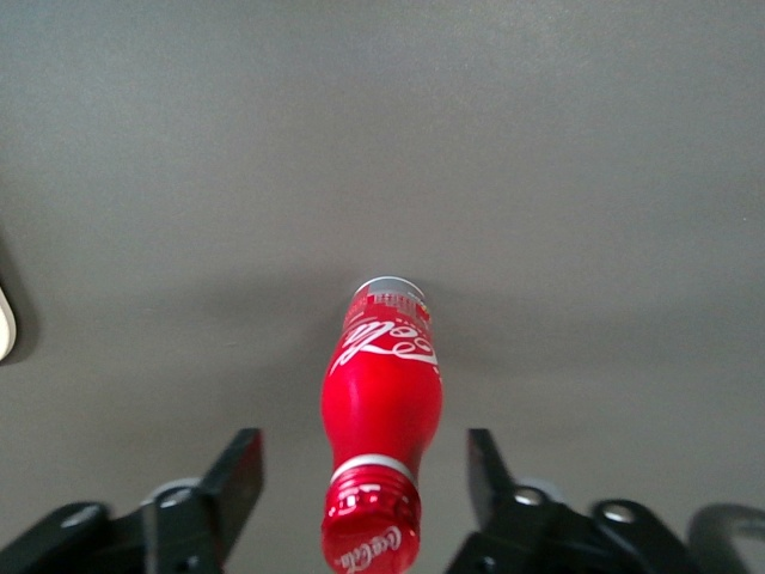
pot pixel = not in the image
the coke bottle at (379, 395) relative to gripper (cm; positive means right and up and forward) = 0.7, 1.8, 0.1
